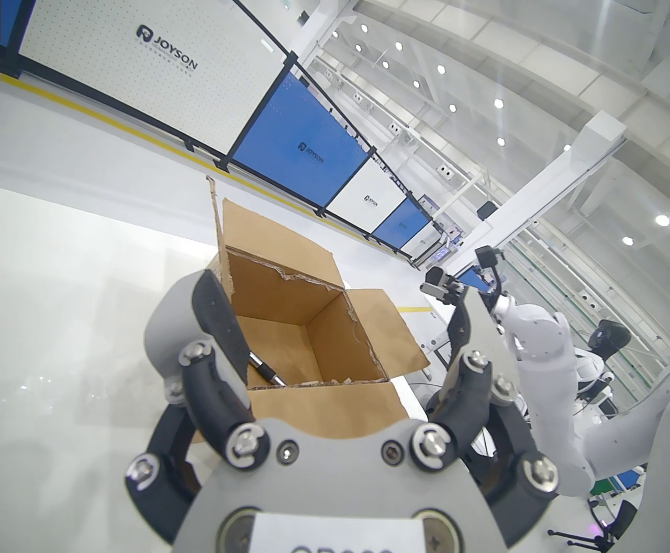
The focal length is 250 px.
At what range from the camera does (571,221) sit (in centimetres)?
792.0

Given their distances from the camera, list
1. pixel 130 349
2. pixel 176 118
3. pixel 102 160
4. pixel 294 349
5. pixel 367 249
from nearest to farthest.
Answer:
1. pixel 130 349
2. pixel 294 349
3. pixel 102 160
4. pixel 176 118
5. pixel 367 249

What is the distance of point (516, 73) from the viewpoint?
21.606ft

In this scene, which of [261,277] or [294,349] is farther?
[294,349]

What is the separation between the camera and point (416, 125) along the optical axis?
26.718ft

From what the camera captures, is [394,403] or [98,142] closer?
[394,403]

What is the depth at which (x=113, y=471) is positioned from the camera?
0.251 m

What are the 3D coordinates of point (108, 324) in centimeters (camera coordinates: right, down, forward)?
(-33.6, 7.0, 34.3)

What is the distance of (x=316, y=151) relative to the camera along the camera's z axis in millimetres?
2729

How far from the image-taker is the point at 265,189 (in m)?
2.782

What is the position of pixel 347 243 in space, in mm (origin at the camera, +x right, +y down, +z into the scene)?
(101, -491, 3675)

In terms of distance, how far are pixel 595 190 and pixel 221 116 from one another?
10.020 meters

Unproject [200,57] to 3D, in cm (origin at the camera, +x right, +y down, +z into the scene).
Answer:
(-98.8, -153.8, 164.8)

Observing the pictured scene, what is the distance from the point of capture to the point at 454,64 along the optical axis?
7297mm

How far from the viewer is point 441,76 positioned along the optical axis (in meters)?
7.542

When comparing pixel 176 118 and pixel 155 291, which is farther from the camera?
pixel 176 118

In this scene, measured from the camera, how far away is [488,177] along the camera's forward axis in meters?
7.731

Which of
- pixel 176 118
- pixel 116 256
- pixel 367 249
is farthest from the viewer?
pixel 367 249

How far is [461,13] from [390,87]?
278.7 centimetres

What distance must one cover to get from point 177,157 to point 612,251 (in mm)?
11026

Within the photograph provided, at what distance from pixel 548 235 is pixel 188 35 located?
33.618 ft

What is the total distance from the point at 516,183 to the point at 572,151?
5.745 ft

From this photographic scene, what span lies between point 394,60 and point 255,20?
837.3 cm
